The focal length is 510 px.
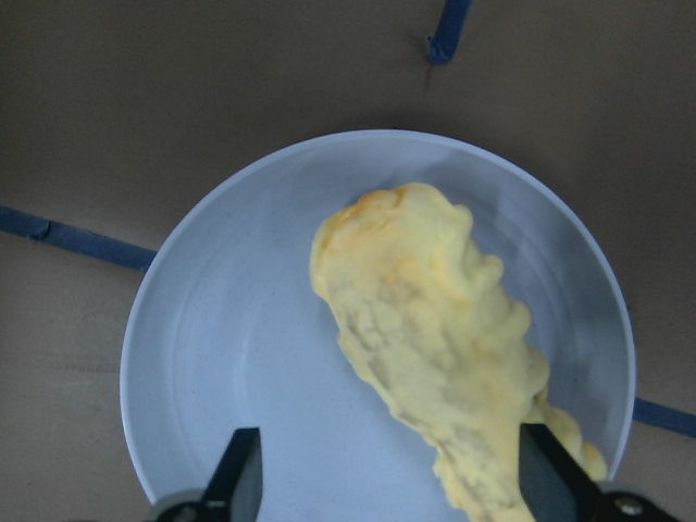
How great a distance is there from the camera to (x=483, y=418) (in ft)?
0.565

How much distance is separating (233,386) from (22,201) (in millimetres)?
117

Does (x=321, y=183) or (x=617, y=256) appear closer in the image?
(x=321, y=183)

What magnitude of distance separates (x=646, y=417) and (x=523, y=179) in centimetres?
12.6

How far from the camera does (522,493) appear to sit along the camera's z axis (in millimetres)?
156

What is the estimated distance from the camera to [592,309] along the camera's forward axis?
0.662ft

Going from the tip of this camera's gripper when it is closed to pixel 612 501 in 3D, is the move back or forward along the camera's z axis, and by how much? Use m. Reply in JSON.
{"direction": "back", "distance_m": 0.053}

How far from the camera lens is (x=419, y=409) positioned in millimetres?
181

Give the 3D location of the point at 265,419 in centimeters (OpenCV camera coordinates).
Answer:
(-3.6, 6.7, 21.5)

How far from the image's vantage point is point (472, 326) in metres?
0.170

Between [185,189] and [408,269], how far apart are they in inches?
4.03

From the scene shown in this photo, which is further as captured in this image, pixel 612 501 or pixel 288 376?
pixel 288 376

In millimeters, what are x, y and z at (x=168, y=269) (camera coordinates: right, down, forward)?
(-68, 3, 189)

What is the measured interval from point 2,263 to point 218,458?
123 millimetres

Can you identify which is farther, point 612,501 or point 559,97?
point 559,97

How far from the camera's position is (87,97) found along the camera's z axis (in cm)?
20.7

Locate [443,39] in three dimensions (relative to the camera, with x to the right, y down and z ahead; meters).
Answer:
(0.038, -0.091, 0.207)

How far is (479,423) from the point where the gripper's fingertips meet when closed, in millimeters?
35

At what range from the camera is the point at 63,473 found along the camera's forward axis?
22.2cm

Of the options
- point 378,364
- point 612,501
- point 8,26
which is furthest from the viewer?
point 8,26

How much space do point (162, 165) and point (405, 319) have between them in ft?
0.391

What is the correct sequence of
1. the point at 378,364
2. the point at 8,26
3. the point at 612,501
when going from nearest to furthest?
1. the point at 612,501
2. the point at 378,364
3. the point at 8,26

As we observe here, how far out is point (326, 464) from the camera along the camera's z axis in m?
0.219

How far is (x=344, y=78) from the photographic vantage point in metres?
0.208

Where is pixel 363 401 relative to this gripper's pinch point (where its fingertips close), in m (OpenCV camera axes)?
(-0.006, 0.003, 0.056)

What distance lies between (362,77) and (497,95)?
5.6cm

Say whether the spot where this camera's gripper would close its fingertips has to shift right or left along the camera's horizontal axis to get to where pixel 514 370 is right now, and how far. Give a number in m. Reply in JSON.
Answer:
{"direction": "right", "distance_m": 0.043}
